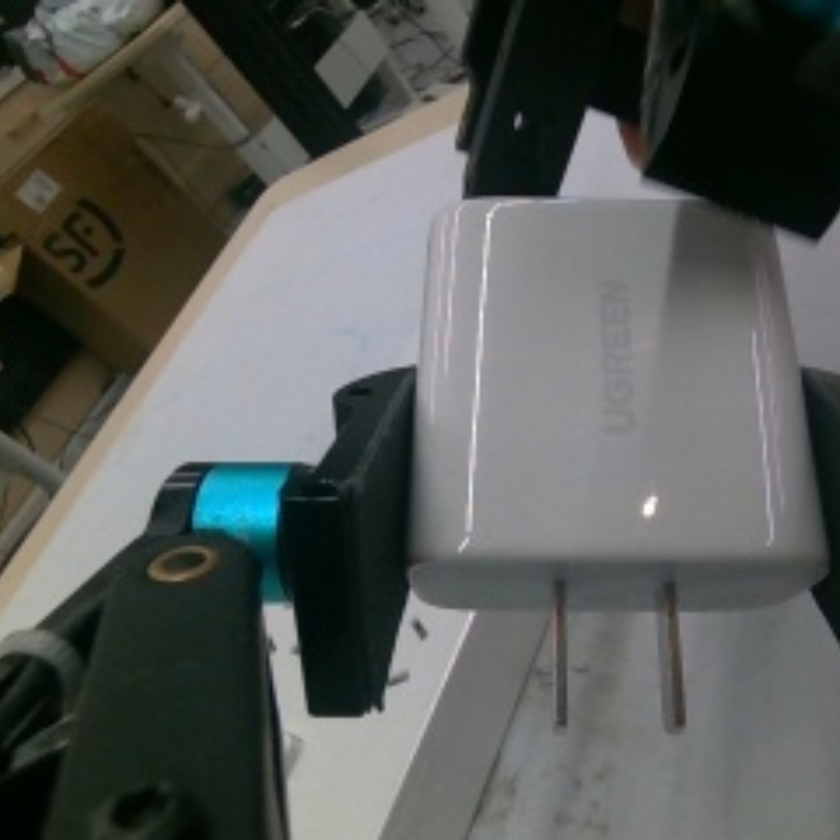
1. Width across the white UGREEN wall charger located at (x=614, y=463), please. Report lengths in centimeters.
4.9
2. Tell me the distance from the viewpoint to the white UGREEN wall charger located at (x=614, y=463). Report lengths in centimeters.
9.4
